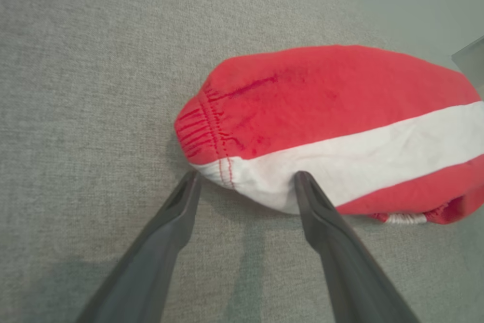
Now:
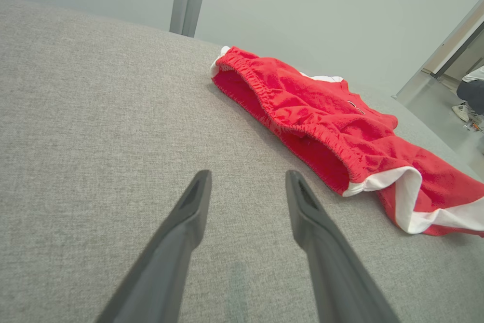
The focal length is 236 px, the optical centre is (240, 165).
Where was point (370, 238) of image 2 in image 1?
[424, 275]
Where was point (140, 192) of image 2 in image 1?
hidden
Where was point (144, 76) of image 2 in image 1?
[188, 13]
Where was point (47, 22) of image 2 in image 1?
out of view
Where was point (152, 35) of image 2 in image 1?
out of view
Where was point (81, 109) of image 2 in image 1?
[97, 72]
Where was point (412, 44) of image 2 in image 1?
out of view
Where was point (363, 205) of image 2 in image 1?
[424, 234]
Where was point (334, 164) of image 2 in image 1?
hidden
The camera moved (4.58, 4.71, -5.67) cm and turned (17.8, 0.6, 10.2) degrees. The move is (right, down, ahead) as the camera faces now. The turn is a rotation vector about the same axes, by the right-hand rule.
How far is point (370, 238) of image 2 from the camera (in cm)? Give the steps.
Same point in image 1: (424, 275)
Lens distortion: too large to triangulate
Depth by eye ~ 20.7 cm
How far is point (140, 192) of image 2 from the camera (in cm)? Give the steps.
Same point in image 1: hidden, so can't triangulate
Depth by eye ~ 15.3 cm
